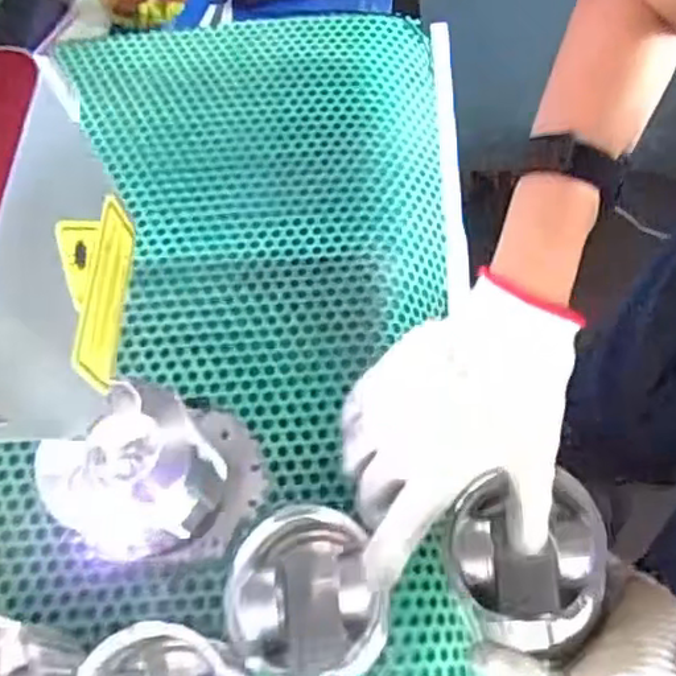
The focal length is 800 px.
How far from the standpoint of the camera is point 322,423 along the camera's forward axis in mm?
628

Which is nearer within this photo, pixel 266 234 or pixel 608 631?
pixel 608 631

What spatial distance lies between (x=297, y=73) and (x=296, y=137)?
8.1 cm

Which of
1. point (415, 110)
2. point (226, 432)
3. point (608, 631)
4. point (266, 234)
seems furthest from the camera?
point (415, 110)

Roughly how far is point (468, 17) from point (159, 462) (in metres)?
0.799

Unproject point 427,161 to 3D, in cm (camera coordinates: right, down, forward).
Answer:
(8.6, -17.1, 75.8)

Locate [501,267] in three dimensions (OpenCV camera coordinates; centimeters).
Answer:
(9.2, -4.0, 44.2)

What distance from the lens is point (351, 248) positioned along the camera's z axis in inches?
27.29

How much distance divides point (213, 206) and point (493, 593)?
1.337 ft

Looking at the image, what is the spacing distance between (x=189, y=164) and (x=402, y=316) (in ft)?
0.823

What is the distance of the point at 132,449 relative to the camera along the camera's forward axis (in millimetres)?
543

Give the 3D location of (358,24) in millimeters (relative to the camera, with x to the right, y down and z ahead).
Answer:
(20, -335, 820)

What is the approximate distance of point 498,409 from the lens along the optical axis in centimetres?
43.1

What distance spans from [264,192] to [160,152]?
113 mm

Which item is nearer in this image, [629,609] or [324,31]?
[629,609]

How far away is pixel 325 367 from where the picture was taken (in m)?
0.645

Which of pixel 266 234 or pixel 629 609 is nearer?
pixel 629 609

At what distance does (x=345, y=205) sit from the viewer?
71.7 centimetres

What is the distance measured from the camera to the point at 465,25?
1.088 metres

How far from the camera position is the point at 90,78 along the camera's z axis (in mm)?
819

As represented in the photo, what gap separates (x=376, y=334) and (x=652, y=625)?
29.3 centimetres

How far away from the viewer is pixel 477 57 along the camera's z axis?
45.10 inches

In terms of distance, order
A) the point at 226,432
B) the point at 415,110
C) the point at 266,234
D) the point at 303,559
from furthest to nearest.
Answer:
the point at 415,110 > the point at 266,234 > the point at 226,432 > the point at 303,559
